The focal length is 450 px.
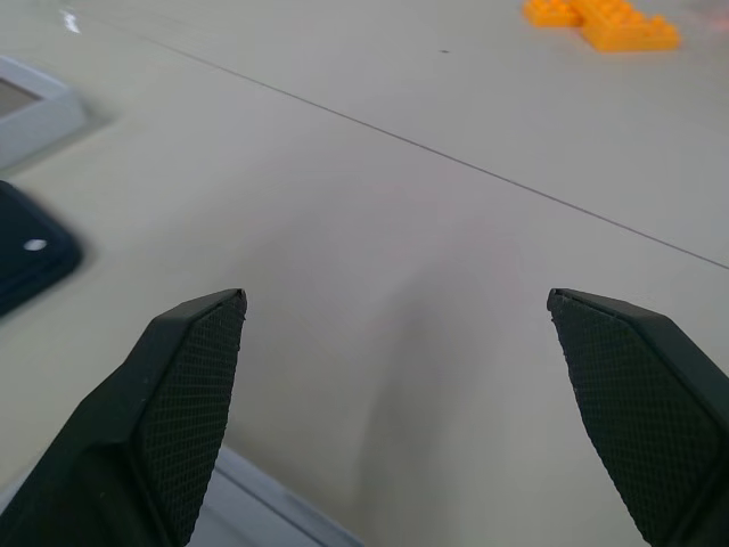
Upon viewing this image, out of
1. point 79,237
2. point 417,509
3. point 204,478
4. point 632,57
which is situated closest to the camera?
point 204,478

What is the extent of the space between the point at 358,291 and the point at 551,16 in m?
0.275

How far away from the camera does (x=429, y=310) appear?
15.9cm

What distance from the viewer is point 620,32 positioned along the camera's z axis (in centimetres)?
29.5

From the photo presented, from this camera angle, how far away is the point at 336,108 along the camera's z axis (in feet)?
0.823

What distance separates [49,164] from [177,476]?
217 mm

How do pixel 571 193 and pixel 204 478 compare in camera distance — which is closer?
pixel 204 478

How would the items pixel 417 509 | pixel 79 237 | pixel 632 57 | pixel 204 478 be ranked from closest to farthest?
pixel 204 478
pixel 417 509
pixel 79 237
pixel 632 57

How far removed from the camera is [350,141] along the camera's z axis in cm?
23.0

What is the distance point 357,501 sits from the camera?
11.8 cm

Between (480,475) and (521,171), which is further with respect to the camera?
(521,171)

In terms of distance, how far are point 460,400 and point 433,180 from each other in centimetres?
11.0

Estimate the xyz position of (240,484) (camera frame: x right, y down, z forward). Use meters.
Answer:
(-0.030, 0.054, 0.114)

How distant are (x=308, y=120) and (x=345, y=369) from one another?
0.502 feet

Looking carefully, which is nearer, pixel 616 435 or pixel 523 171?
pixel 616 435

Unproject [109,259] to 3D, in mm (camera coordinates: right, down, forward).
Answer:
(-98, -6, 177)

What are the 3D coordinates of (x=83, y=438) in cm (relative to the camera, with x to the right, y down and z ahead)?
(-3.4, 2.1, 5.6)

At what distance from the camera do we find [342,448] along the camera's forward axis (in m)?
0.129

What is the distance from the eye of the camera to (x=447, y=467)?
12.5cm

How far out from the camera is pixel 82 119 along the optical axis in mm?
243

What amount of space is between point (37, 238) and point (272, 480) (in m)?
0.145

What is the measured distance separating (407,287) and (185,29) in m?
0.286

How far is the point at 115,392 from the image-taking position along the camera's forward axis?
61 mm
